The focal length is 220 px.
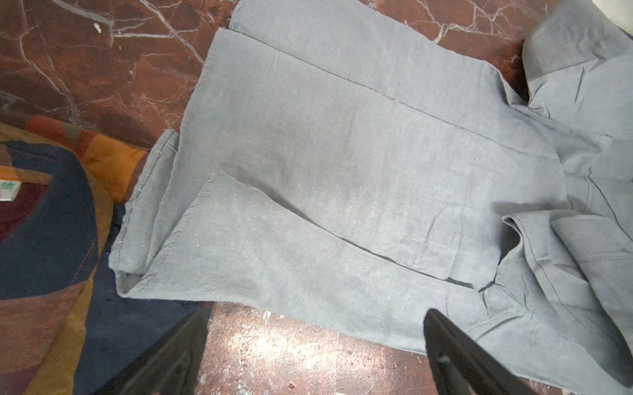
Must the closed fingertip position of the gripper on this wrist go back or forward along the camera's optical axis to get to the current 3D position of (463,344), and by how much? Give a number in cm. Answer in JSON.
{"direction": "back", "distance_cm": 2.3}

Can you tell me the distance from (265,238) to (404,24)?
0.29 m

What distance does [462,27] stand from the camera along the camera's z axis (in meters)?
0.29

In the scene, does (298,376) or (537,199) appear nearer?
(298,376)

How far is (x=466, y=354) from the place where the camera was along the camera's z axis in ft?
0.22

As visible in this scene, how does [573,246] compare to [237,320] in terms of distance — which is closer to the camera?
[237,320]

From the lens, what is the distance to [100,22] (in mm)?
203

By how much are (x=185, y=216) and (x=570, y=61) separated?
0.42 metres

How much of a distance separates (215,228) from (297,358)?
150mm

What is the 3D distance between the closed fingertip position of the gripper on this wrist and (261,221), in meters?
0.12

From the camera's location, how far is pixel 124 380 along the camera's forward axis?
6.1 cm

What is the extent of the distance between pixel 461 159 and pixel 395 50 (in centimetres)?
14.9

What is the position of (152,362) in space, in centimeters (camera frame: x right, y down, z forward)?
(-4.9, 4.7, 6.7)

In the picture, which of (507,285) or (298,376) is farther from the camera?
(507,285)

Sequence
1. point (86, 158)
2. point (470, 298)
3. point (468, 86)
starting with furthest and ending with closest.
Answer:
point (468, 86), point (470, 298), point (86, 158)

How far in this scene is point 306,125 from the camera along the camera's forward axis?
237mm

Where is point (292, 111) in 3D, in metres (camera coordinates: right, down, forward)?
(-0.024, -0.085, 0.235)

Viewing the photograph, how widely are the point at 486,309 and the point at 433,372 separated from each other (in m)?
0.24

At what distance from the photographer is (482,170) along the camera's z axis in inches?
11.08

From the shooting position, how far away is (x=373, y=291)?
0.776ft

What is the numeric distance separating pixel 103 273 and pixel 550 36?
509 millimetres

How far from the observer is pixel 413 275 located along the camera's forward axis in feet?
0.81

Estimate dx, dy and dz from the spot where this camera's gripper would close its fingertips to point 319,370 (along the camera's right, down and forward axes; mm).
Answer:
(5, 116, 132)

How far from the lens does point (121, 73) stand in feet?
0.67

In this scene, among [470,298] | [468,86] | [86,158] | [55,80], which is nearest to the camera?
[86,158]

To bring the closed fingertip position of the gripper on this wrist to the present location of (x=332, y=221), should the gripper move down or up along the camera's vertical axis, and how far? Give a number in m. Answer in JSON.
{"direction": "up", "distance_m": 0.026}

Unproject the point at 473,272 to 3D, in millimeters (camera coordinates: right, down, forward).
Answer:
(189, 85, 265)
